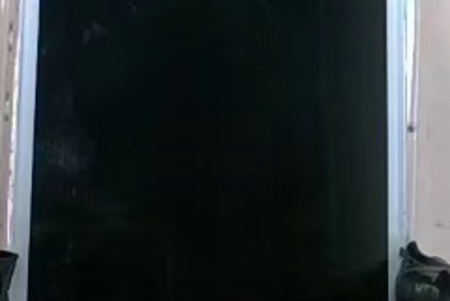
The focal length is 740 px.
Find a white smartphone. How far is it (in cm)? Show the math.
Pixel: (200, 249)
Edges: (7, 227), (406, 232)
Span in the image = √((406 - 7)² + (232 - 227)²) = 399 px
Real span ≈ 5.4 cm
Distance from the camera = focal length × real span / span in the image = 740 × 5.4 / 399 = 10.0 cm
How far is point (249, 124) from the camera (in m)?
0.101
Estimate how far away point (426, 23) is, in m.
0.117
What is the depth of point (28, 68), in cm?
9.8
